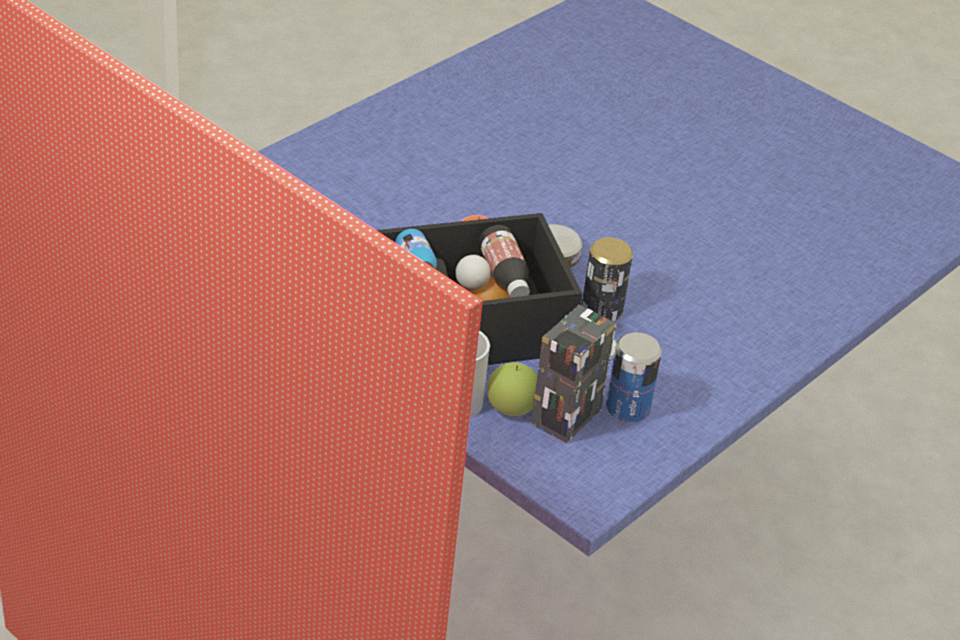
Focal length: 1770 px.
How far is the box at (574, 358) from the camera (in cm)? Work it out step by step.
Actual span ≈ 19.5 cm
Edge pixels: (560, 440), (583, 307)
Span in the image = sqrt((583 - 560)^2 + (440 - 307)^2) = 135 px
Distance from the camera = focal length * actual span / span in the image = 1770 * 19.5 / 135 = 255.7 cm
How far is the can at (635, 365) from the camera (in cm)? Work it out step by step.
Actual span ≈ 13.4 cm
Edge pixels: (624, 421), (642, 333)
Span in the image = sqrt((642 - 624)^2 + (421 - 333)^2) = 90 px
Distance from the camera = focal length * actual span / span in the image = 1770 * 13.4 / 90 = 263.5 cm
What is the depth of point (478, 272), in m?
2.638
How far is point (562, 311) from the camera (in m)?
2.620
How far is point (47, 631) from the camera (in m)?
3.042
